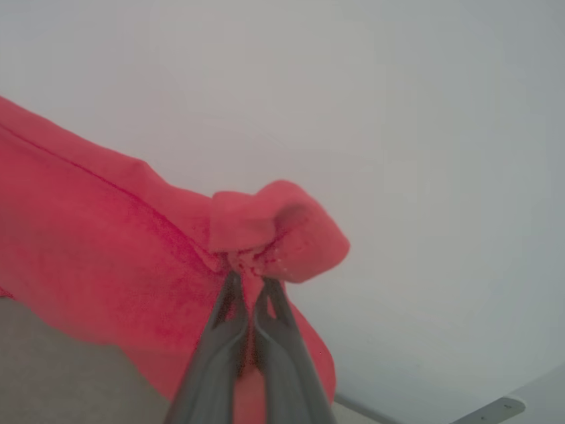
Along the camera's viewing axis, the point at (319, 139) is 30.0 centimetres out.
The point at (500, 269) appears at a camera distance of 34.9 centimetres.
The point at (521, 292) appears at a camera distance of 36.3 centimetres.
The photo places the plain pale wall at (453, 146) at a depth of 28.8 centimetres.
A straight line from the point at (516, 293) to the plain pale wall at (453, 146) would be 18.8 centimetres long.
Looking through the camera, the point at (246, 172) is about 33.1 centimetres away.
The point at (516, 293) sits 36.4 centimetres from the camera.
